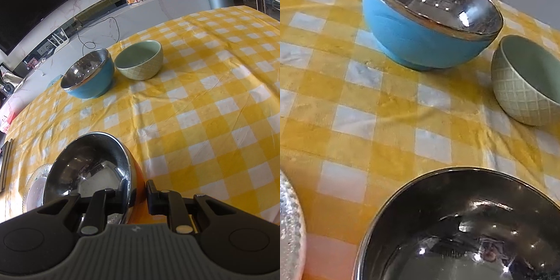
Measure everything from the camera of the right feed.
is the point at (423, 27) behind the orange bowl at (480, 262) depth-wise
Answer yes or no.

Yes

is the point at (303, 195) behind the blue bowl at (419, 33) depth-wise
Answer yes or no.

No

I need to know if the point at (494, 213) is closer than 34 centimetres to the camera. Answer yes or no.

Yes

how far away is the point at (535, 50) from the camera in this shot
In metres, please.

About 0.375 metres

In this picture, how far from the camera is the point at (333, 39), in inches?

About 13.1 inches

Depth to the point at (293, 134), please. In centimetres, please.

About 24.8 centimetres

